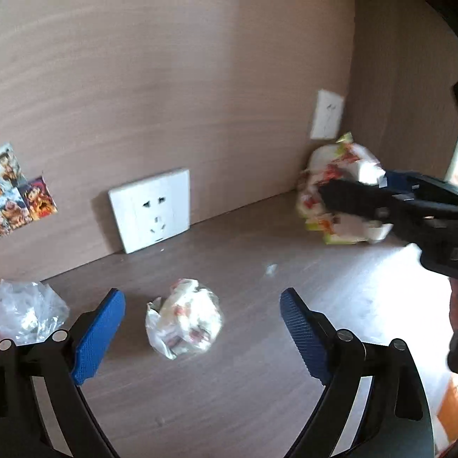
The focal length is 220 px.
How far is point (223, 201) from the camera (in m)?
0.279
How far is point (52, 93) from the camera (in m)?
0.107
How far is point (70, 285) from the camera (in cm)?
21.2
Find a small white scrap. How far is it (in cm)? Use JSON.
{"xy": [270, 270], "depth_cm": 23.4}
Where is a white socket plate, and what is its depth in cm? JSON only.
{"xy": [150, 210], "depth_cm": 21.9}
